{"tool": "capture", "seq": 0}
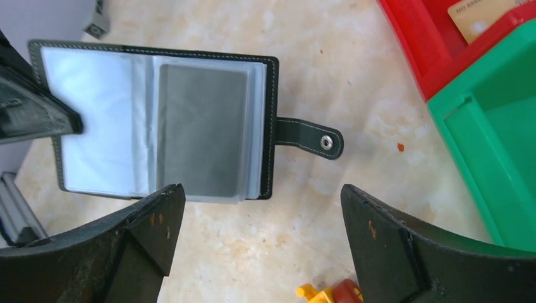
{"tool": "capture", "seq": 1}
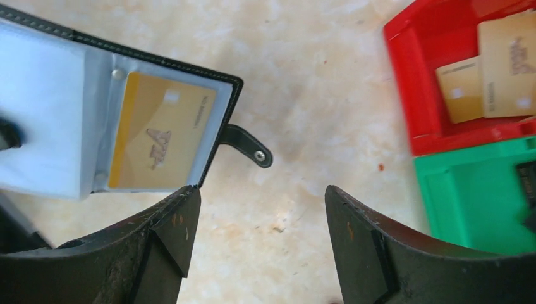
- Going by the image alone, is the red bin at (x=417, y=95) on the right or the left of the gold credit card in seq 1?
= right
